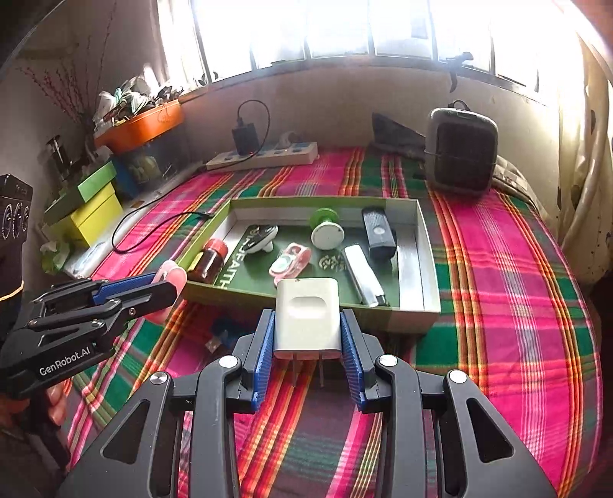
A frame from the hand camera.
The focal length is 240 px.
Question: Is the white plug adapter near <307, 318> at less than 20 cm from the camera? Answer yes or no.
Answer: yes

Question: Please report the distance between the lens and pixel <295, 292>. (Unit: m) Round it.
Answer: 0.12 m, roughly.

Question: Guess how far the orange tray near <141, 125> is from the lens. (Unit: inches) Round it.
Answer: Maybe 16 in.

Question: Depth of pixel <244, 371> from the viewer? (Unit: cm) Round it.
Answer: That's 8 cm.

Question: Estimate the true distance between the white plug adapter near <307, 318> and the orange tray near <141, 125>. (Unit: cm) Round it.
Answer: They're about 60 cm apart.

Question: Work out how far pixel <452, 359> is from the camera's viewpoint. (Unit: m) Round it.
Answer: Somewhere near 0.15 m.

